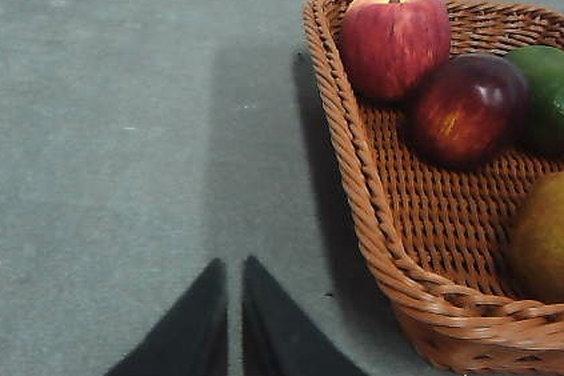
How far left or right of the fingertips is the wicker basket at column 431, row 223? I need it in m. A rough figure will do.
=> 0.10 m right.
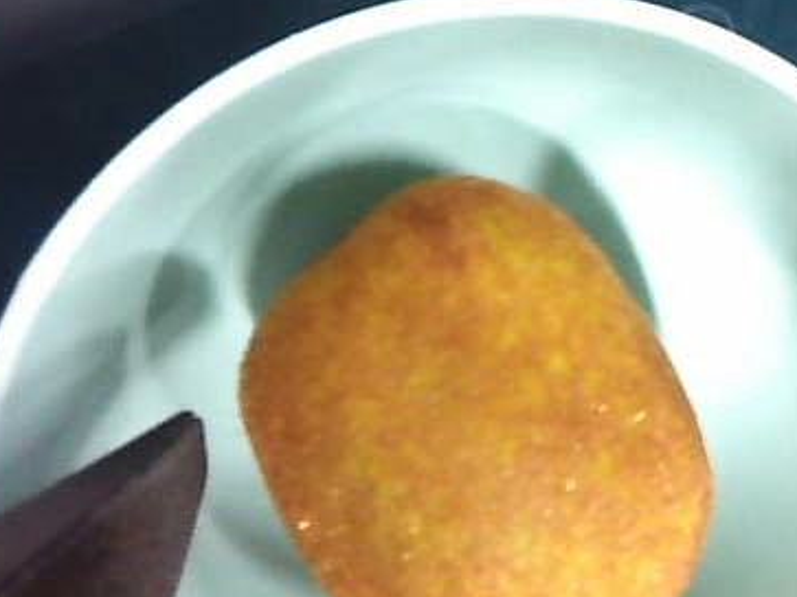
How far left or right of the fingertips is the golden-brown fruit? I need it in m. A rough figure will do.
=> 0.01 m left.
